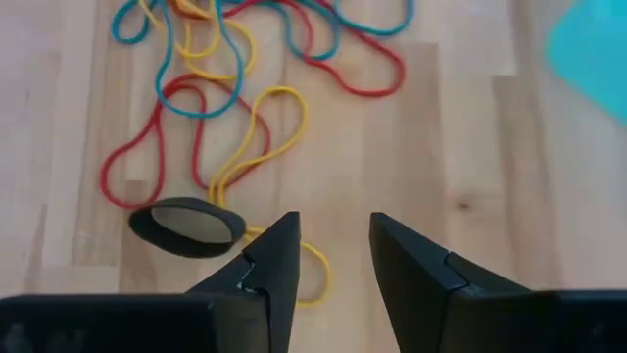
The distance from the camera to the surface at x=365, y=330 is 0.163 m.
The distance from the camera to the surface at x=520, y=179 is 0.170 m.
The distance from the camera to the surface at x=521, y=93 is 0.175 m.
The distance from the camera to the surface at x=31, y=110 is 0.183 m.
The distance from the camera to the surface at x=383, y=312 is 0.164 m.
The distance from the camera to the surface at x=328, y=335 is 0.163 m.
